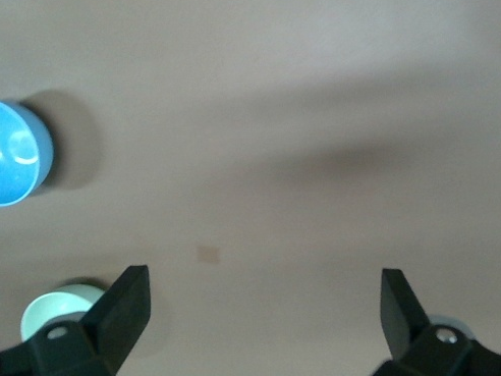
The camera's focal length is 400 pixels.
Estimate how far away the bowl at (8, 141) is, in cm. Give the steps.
True span ≈ 13.1 cm
Edge pixels: (10, 102), (10, 205)
Apparent span = 205 − 102 = 103 px
Distance from the camera = focal length × true span / apparent span = 400 × 13.1 / 103 = 50.9 cm
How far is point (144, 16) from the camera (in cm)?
46.9
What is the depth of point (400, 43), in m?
0.43
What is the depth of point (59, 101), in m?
0.51
